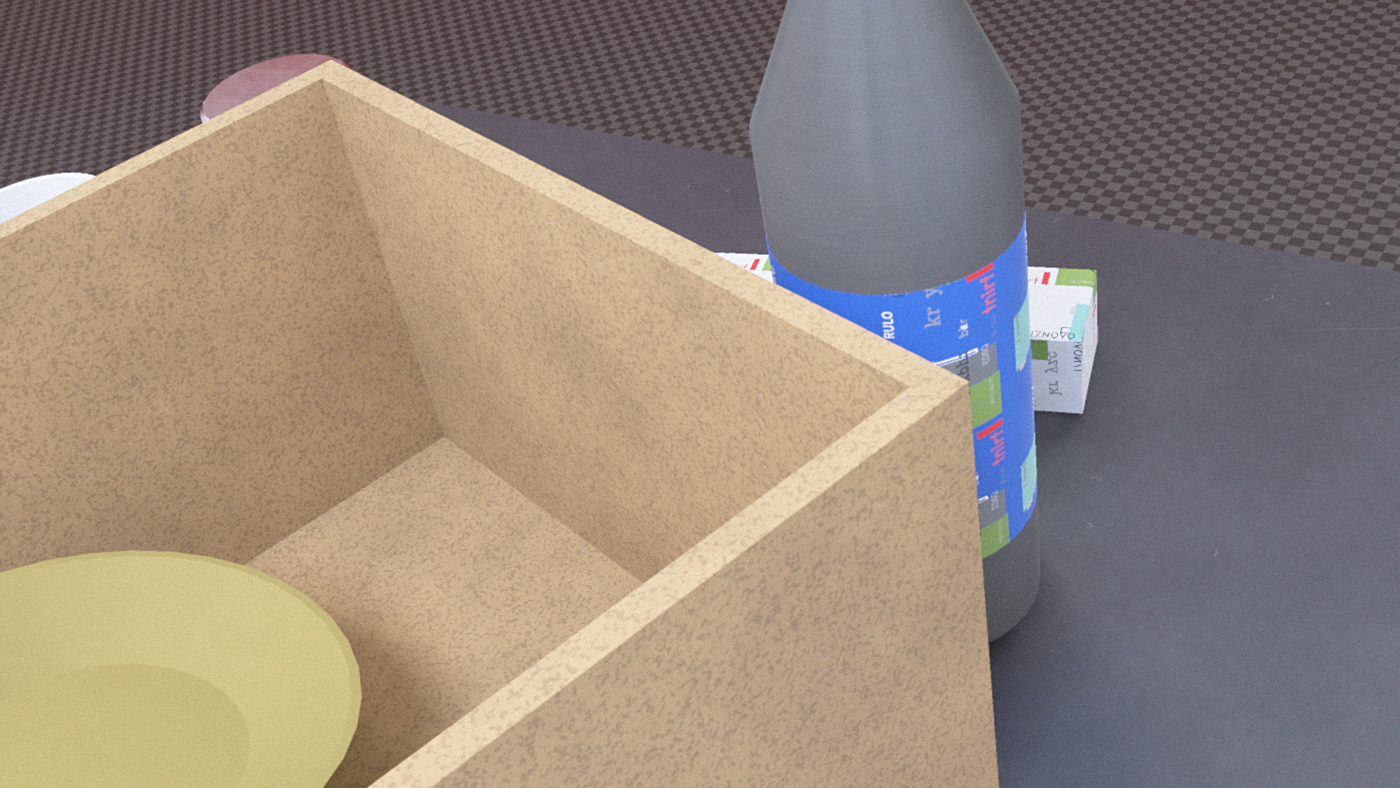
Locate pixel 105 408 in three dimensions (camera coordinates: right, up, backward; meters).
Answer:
(-0.207, -0.005, -0.563)

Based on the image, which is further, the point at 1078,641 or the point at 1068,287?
the point at 1068,287

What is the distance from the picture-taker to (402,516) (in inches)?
25.04

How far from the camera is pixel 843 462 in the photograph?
36.8 centimetres

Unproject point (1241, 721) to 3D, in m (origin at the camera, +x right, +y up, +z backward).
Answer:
(0.168, -0.101, -0.501)

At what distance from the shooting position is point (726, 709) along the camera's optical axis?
370 millimetres

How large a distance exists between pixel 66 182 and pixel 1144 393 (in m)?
0.478

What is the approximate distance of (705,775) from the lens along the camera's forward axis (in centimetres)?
37.5

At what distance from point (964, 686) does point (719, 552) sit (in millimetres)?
121

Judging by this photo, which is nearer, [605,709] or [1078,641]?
[605,709]

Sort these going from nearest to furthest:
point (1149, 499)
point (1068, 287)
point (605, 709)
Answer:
point (605, 709)
point (1149, 499)
point (1068, 287)

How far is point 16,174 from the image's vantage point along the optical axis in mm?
2386

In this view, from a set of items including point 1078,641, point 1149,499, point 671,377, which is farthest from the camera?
point 1149,499

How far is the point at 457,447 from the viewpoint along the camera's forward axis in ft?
2.179

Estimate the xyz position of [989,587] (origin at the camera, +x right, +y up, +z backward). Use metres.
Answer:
(0.094, -0.063, -0.526)

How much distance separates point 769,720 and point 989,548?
15.5 centimetres

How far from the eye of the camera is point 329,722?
1.589 feet

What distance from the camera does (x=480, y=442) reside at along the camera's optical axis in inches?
25.22

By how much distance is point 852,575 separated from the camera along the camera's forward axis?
38.3cm

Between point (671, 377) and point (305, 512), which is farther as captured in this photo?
point (305, 512)

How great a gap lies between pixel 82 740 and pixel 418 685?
0.116 meters

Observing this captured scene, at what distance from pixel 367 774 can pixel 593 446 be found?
13.2 centimetres

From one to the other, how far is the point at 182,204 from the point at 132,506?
4.50 inches
